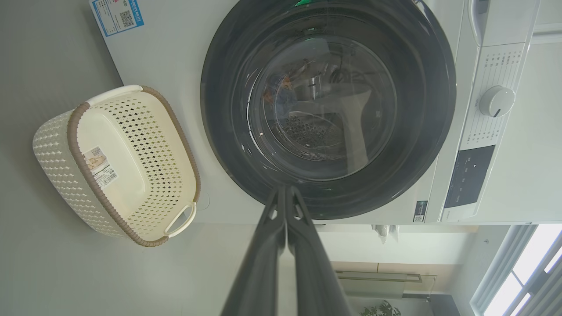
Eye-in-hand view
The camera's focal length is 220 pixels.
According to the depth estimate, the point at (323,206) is 40.2 cm from the camera.
